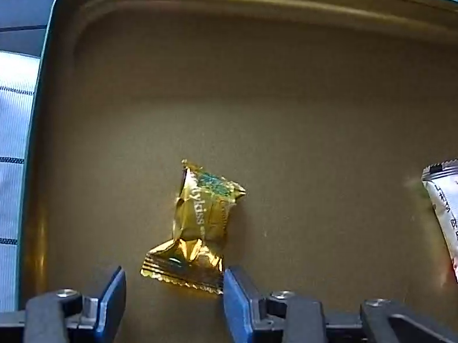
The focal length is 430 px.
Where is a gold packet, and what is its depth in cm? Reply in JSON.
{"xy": [189, 259], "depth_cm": 16.6}
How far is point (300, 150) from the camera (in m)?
0.203
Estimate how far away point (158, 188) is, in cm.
19.1
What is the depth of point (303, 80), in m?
0.217
